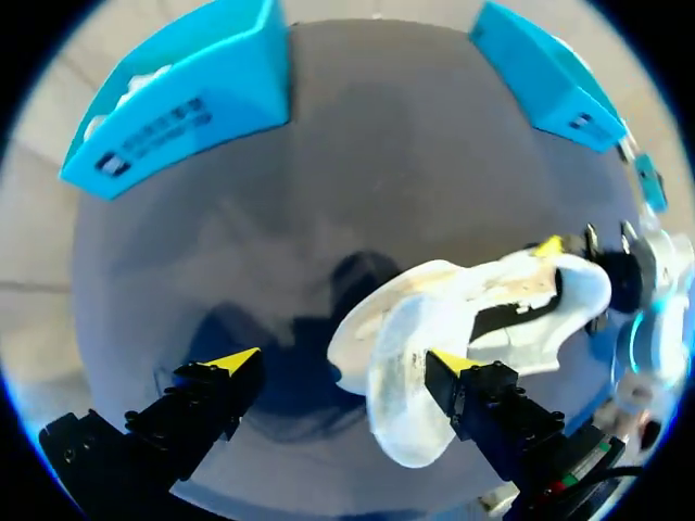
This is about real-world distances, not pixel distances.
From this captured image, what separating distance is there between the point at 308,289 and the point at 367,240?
0.076 meters

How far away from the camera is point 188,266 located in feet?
0.744

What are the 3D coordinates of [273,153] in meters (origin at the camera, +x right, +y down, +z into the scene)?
(-0.085, -0.131, 0.237)

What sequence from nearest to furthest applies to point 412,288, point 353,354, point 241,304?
point 353,354
point 412,288
point 241,304

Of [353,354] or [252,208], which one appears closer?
[353,354]

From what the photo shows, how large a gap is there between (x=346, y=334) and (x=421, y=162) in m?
0.204

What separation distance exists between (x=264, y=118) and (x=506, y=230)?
32.2 cm

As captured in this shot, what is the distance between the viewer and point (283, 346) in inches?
8.69

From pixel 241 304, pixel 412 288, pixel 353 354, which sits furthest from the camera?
pixel 241 304

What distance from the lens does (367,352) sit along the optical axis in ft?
0.525

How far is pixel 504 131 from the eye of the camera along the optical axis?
243 mm

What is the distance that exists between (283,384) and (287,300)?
9.4cm

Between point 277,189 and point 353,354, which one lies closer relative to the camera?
point 353,354

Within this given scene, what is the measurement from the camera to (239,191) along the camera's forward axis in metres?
0.233

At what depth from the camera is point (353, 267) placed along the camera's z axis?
22.7cm

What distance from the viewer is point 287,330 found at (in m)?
0.222

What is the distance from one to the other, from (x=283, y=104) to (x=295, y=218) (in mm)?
144

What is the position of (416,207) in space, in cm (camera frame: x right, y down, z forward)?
(7.5, -6.2, 23.2)

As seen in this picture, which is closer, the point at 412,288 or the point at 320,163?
the point at 412,288

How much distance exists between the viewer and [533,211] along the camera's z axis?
0.765ft

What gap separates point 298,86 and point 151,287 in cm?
34.1

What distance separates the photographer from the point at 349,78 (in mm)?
247

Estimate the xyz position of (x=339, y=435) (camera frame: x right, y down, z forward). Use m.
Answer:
(-0.007, 0.195, 0.212)
